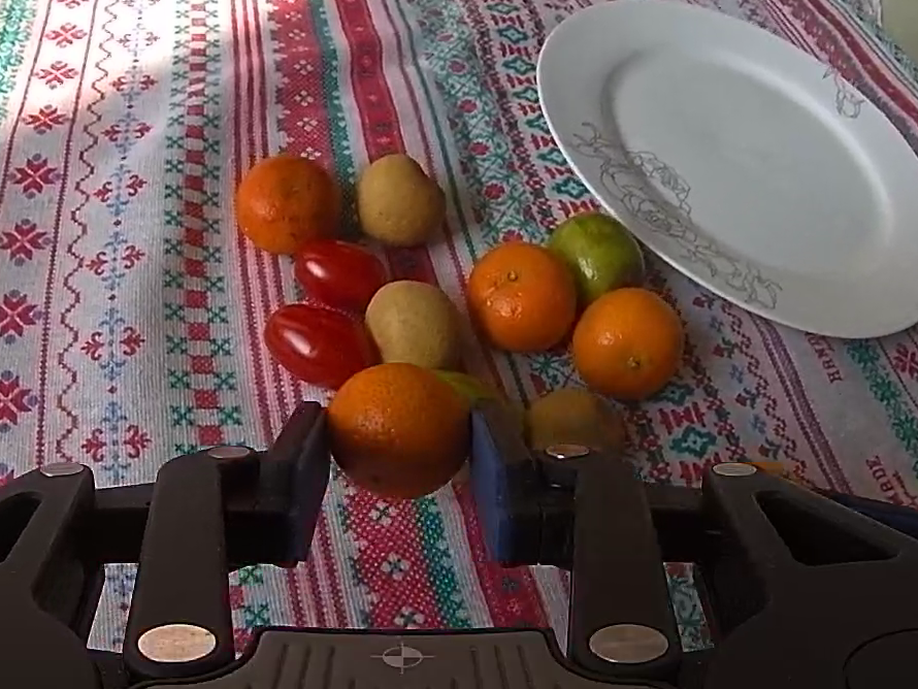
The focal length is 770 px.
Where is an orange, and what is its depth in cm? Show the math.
Location: (397, 430)
Edges: (396, 499), (399, 363)
Span in the image = √((399 - 396)² + (499 - 363)²) = 136 px
Real span ≈ 2.6 cm
Depth = focal length × real span / span in the image = 770 × 2.6 / 136 = 14.7 cm
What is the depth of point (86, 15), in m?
0.306
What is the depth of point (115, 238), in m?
0.227
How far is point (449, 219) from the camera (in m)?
0.262
